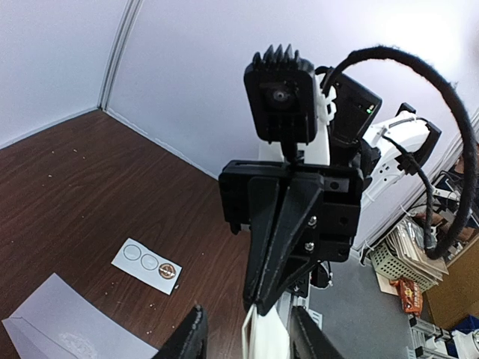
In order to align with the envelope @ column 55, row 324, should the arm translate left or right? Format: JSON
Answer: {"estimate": "left"}
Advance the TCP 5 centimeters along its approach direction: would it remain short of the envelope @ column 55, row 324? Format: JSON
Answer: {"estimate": true}
